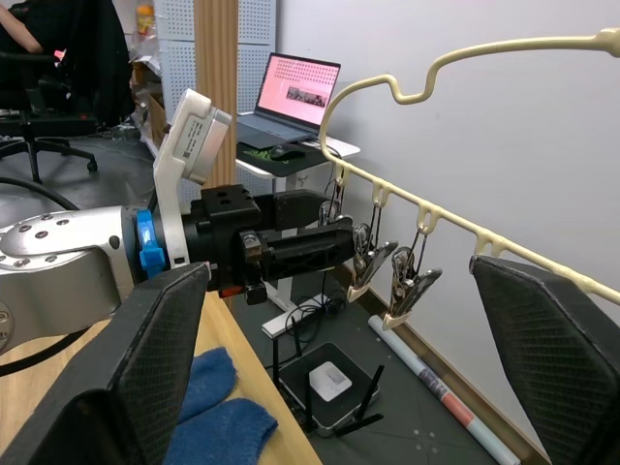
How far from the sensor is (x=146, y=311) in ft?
0.234

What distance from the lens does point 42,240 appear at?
18.1cm

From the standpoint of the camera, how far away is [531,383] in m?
0.078

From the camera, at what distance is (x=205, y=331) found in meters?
0.446

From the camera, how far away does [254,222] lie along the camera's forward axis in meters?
0.203

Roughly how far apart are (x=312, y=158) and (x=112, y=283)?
34.68 inches

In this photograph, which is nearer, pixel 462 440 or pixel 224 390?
pixel 224 390

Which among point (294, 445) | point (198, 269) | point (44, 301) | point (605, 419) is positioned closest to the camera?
point (605, 419)

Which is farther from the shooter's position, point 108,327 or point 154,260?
point 154,260

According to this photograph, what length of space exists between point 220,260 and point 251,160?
847mm

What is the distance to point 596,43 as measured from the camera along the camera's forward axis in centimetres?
16.4

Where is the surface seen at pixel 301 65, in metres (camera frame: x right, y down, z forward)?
(-0.027, -0.521, 1.189)

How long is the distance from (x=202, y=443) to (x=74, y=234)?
23.8 cm

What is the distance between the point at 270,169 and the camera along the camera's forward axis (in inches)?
38.80

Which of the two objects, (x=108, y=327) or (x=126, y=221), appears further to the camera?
(x=126, y=221)

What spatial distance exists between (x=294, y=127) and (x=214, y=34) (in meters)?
0.787

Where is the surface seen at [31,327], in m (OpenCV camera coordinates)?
(-0.134, 0.047, 0.179)

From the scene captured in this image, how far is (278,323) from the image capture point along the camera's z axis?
1245 mm

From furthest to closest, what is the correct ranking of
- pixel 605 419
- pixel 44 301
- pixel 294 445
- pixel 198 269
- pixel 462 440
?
1. pixel 462 440
2. pixel 294 445
3. pixel 44 301
4. pixel 198 269
5. pixel 605 419

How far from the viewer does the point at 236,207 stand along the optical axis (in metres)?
0.202

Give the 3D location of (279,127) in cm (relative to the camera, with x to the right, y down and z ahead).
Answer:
(-9.7, -32.5, 119.4)

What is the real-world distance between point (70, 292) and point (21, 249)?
0.096 ft

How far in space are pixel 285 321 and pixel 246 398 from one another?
2.903 feet
